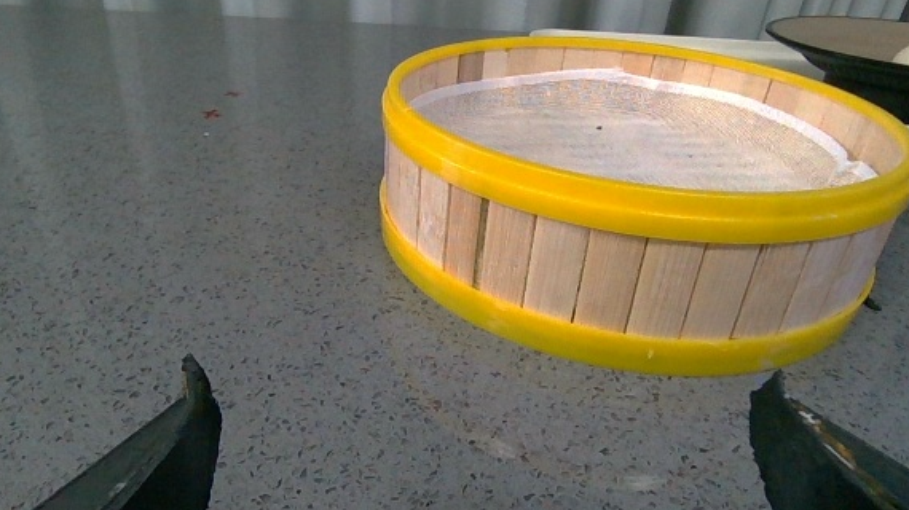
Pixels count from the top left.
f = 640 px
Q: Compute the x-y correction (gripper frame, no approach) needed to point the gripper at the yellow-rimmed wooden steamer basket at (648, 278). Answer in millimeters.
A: 62mm right, 31mm down
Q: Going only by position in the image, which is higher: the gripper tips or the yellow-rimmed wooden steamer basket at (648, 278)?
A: the yellow-rimmed wooden steamer basket at (648, 278)
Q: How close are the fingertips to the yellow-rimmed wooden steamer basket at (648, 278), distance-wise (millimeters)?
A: about 118mm
